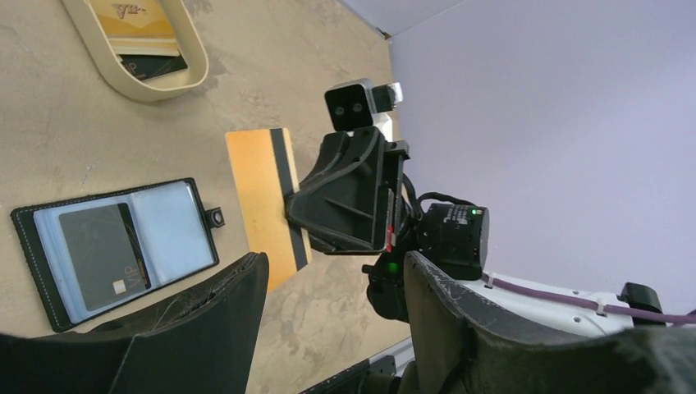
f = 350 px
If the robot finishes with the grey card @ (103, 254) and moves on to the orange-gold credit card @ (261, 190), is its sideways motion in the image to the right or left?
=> Right.
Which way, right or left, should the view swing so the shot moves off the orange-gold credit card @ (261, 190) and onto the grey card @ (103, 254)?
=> Left.
